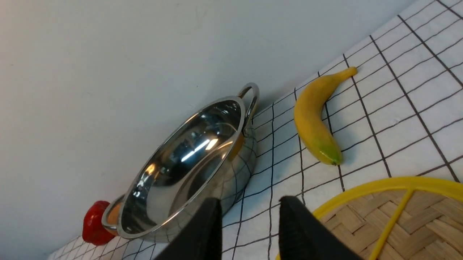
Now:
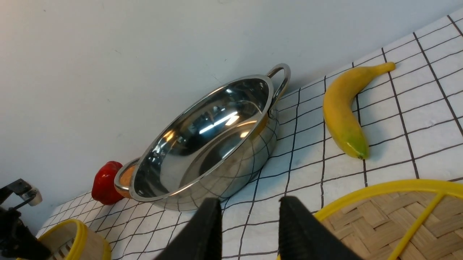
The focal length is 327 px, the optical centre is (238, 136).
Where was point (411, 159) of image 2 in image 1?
[381, 159]
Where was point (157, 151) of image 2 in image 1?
[141, 185]
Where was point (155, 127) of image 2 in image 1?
[138, 160]
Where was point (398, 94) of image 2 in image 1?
[362, 96]
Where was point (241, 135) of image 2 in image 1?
[222, 157]
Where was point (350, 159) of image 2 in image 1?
[325, 166]
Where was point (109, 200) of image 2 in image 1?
[100, 241]
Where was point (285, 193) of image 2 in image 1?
[270, 209]
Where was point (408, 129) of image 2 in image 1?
[375, 129]
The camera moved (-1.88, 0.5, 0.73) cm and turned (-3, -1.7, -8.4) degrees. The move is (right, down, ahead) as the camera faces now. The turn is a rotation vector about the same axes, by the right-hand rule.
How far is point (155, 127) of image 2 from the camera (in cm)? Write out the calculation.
Same point in image 1: (138, 160)
Lens distortion: small
Corrected for the turn = (138, 160) rotated by (3, 1.7, 8.4) degrees = (147, 129)
Shift in x = 147 - 155 = -8 px, too small to triangulate
Estimated depth ≈ 72.4 cm
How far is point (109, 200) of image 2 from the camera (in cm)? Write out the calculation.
Same point in image 1: (100, 241)
Lens distortion: small
Corrected for the turn = (100, 241) rotated by (3, 1.7, 8.4) degrees = (101, 201)
Shift in x = 101 - 109 = -8 px, too small to triangulate
Estimated depth ≈ 70.2 cm
